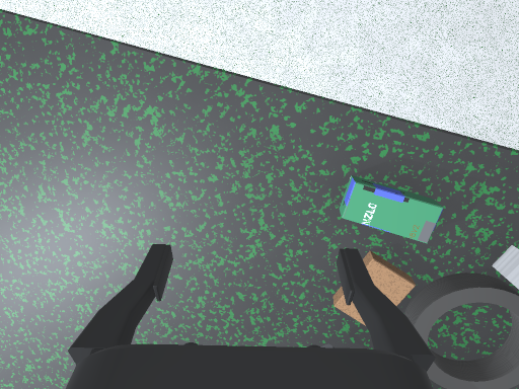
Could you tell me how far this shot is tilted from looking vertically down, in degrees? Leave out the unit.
17

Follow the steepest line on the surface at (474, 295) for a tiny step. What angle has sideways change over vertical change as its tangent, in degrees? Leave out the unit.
90

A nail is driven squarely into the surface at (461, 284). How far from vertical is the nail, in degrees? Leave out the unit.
89

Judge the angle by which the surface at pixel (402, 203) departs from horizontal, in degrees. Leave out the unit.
1

